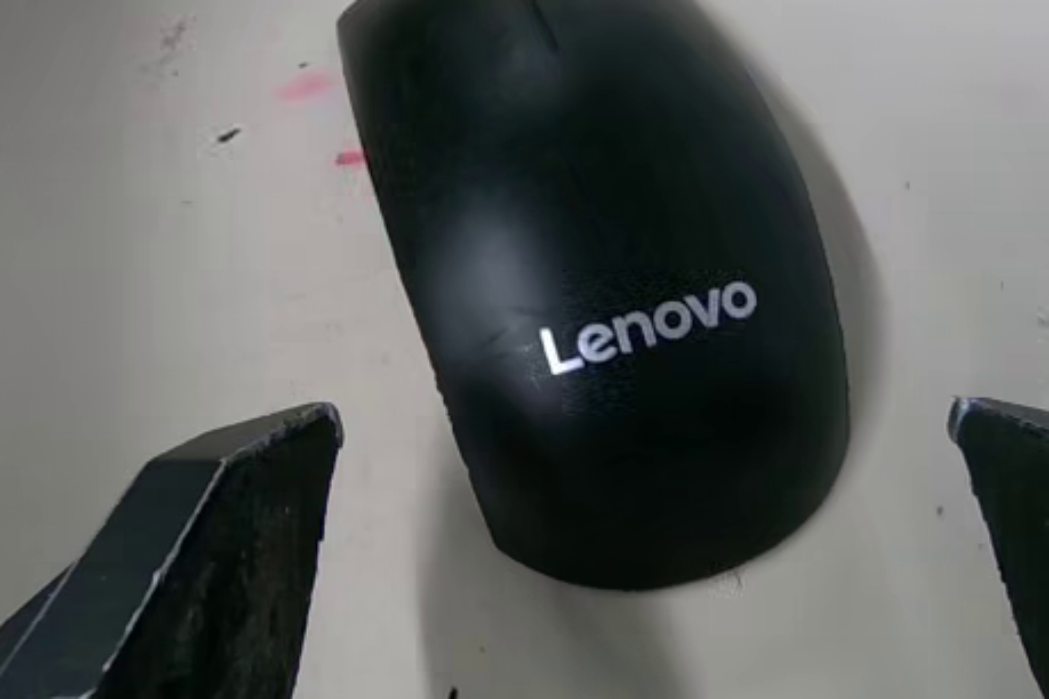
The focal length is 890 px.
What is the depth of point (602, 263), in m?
0.104
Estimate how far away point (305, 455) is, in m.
0.091
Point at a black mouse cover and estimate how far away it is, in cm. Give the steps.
Position in the image: (599, 220)
Edges: (417, 317), (803, 187)
Span in pixels = √((803 − 417)² + (317 − 187)²) = 407 px
True span ≈ 5.1 cm
Distance = focal length × true span ÷ span in pixels = 890 × 5.1 ÷ 407 = 11.2 cm
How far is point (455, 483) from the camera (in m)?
0.118
